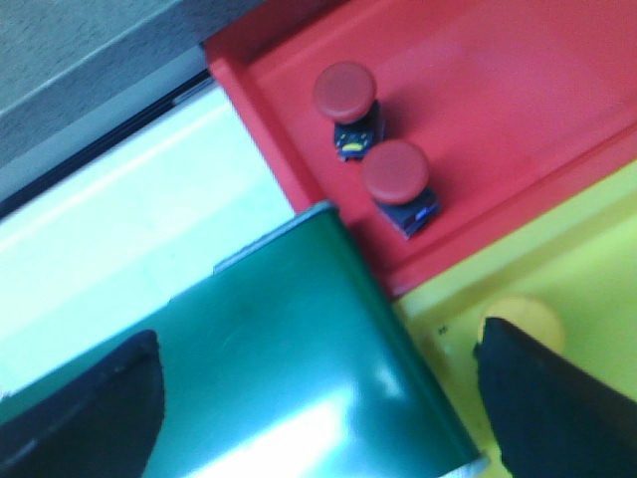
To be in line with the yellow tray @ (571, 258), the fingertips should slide 15.2 cm to the right.
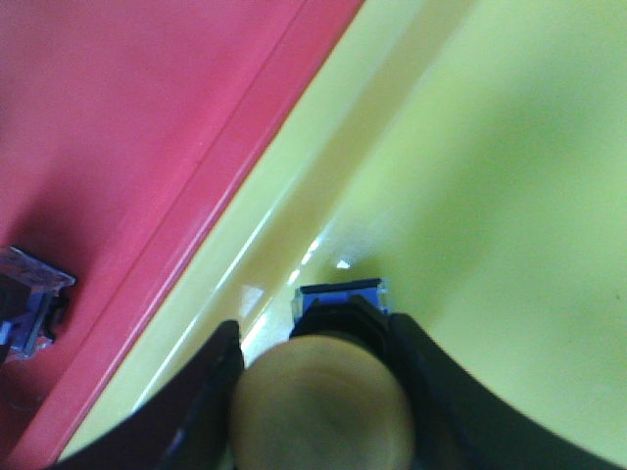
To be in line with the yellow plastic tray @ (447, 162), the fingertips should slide 4.4 cm to the right.
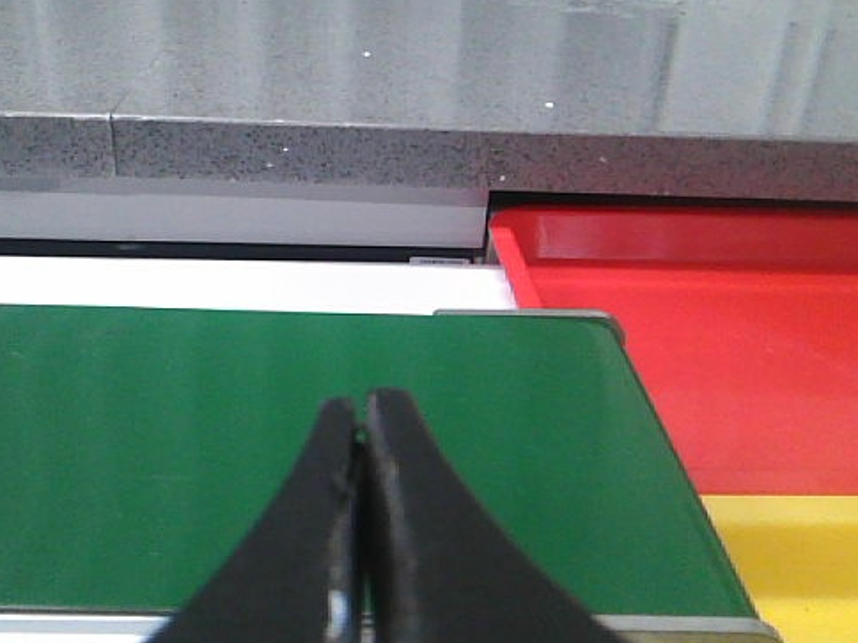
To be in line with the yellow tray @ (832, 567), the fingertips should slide 16.6 cm to the right.
